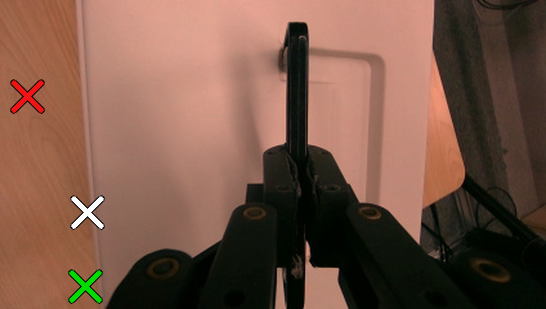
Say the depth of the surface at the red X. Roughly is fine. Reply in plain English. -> The camera is 25 cm from the surface at the red X.
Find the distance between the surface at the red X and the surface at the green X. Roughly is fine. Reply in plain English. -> Best guess: 19 cm.
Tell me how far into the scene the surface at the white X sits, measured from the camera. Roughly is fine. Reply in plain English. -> It's roughly 27 cm from the lens.
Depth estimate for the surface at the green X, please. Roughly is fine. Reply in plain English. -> About 27 cm.
